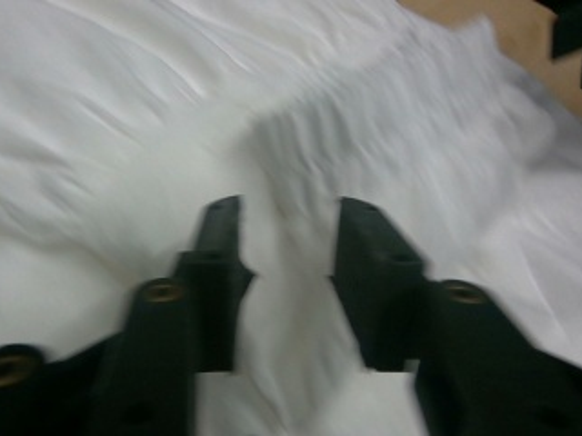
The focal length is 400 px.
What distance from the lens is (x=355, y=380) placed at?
0.176 meters

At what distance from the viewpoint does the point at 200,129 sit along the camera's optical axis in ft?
0.759

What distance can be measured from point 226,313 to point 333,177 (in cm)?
16.6

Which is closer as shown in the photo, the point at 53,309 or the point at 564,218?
the point at 53,309

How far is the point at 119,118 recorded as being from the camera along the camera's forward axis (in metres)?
0.225

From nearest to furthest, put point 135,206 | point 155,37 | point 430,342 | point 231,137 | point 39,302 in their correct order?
point 430,342, point 39,302, point 135,206, point 231,137, point 155,37

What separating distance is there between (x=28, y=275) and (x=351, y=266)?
0.492ft

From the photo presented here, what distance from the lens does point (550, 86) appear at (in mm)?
328

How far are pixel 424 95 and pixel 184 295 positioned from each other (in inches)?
10.55

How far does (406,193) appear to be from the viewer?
244mm

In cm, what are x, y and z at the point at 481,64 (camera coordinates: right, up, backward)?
(15.0, 12.3, -32.9)

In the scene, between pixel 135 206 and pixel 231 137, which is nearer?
pixel 135 206

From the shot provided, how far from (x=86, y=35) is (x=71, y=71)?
0.039m

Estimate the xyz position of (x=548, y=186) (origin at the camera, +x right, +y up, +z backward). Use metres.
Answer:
(0.164, 0.020, -0.268)

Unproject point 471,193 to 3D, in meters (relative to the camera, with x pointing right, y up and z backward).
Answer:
(0.110, 0.015, -0.253)

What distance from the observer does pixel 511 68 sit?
0.334 m

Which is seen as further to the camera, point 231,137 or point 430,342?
point 231,137

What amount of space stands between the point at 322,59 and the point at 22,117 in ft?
0.658

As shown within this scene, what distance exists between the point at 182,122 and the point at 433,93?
0.594 feet

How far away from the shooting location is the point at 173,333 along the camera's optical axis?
60 millimetres

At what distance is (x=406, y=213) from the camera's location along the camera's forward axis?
236 mm

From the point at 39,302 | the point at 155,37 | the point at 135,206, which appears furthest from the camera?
the point at 155,37

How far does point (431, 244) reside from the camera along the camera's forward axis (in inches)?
9.00
